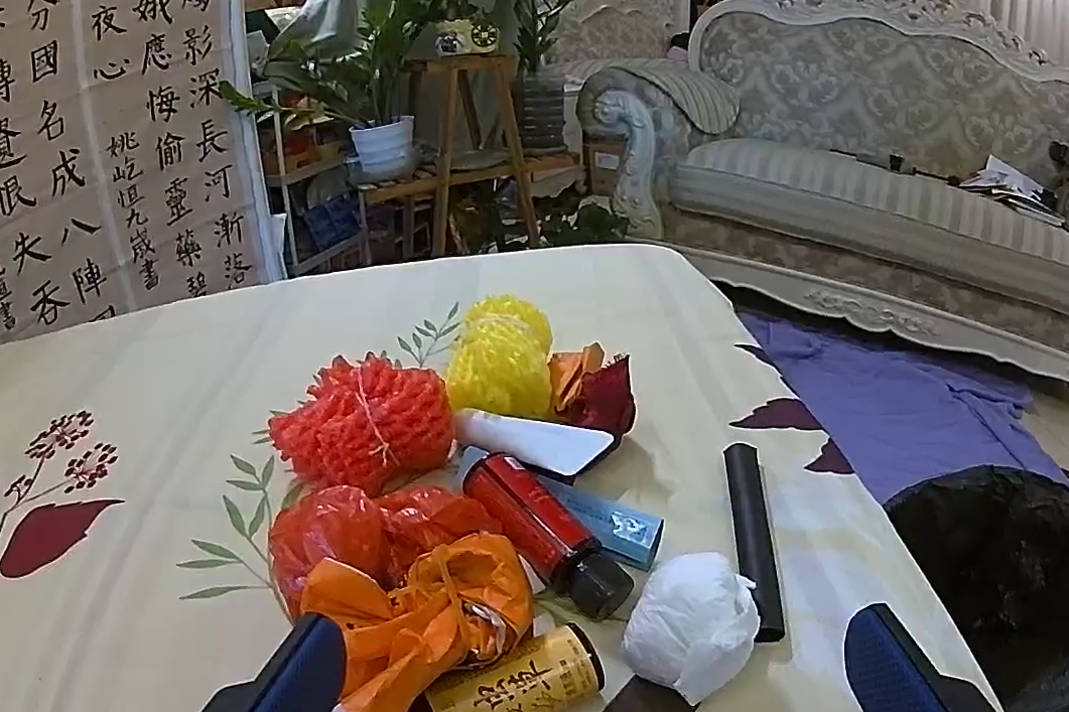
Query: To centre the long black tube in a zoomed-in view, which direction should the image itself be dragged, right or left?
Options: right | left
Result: left
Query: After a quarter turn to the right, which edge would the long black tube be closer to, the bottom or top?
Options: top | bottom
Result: bottom
